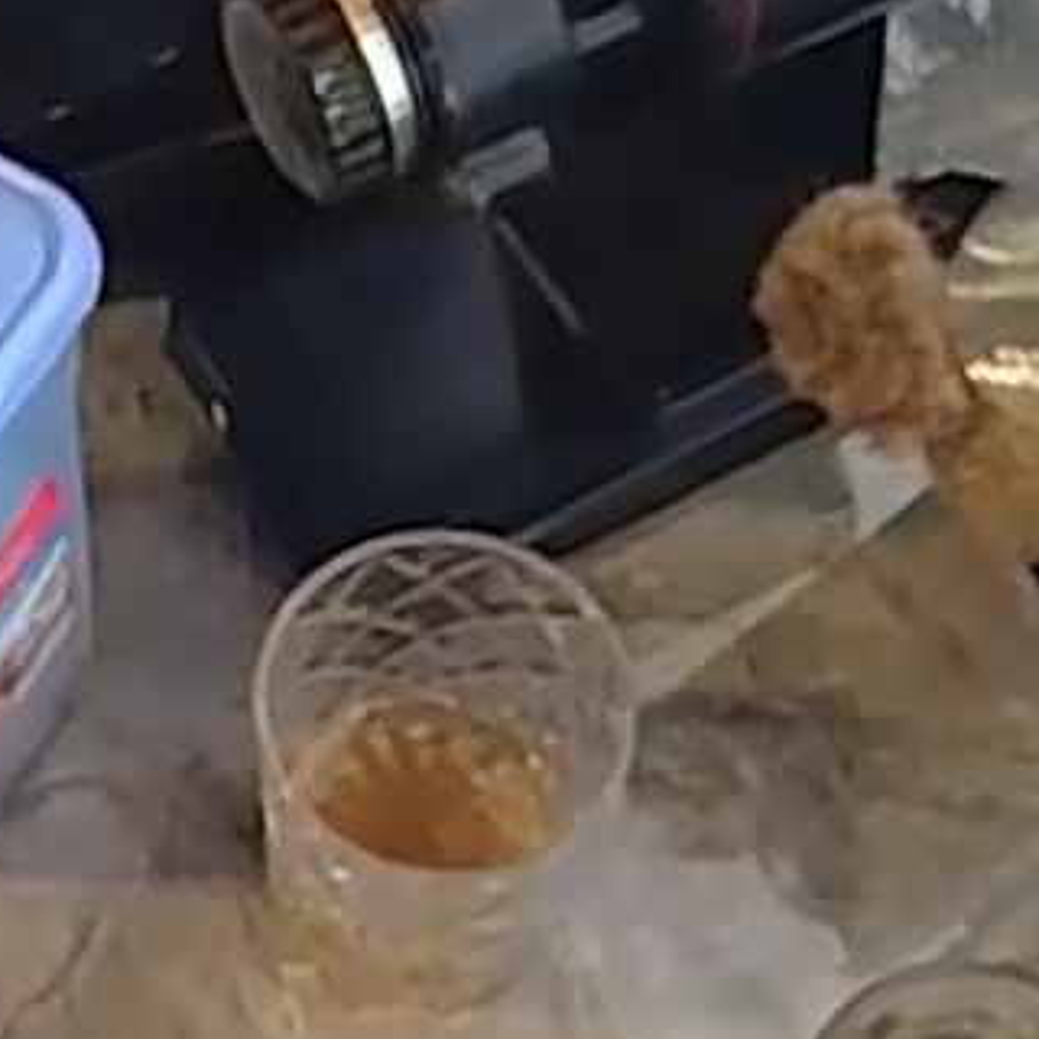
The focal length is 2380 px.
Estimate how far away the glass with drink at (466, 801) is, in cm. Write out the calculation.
Opposite edges: (436, 530), (439, 1014)
Actual span ≈ 11.5 cm
Span in the image = sqrt((439 - 436)^2 + (1014 - 530)^2) = 484 px
Depth = focal length * actual span / span in the image = 2380 * 11.5 / 484 = 56.5 cm
